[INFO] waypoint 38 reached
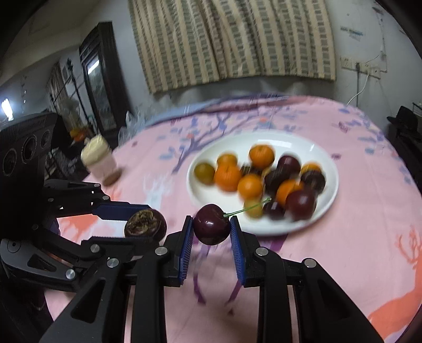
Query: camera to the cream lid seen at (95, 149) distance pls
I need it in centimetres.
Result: 31.5 cm
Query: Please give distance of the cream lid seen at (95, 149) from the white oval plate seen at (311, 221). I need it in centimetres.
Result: 44.3 cm
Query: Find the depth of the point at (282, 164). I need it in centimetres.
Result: 24.1 cm
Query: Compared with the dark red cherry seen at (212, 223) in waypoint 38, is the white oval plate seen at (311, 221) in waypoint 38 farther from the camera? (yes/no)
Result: yes
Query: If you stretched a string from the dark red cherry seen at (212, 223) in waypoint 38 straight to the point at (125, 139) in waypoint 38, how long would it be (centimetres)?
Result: 128.7 cm
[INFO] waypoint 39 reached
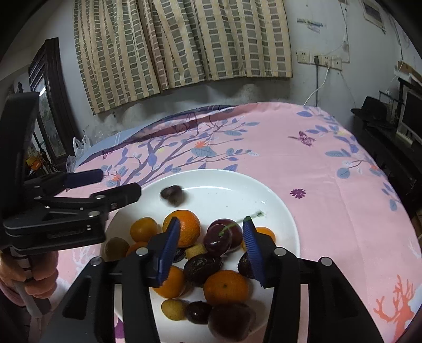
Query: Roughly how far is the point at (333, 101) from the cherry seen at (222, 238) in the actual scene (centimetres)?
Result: 114.6 cm
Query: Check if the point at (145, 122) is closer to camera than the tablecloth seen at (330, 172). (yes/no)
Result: no
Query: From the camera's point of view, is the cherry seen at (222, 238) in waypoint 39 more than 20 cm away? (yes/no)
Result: no
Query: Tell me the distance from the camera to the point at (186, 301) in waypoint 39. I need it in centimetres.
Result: 14.2 cm
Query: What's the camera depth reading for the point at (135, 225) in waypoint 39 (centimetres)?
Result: 19.4 cm
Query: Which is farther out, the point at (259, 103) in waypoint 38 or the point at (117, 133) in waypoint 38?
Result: the point at (117, 133) in waypoint 38
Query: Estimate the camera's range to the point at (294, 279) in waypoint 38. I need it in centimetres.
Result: 6.3 cm
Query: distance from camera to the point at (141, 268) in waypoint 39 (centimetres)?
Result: 6.4 cm
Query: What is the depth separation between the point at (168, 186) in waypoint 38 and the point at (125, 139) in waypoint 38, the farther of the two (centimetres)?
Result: 82.4 cm
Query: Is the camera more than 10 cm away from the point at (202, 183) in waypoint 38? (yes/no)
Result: yes
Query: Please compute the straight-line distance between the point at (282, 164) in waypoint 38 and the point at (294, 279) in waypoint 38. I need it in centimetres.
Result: 20.6 cm
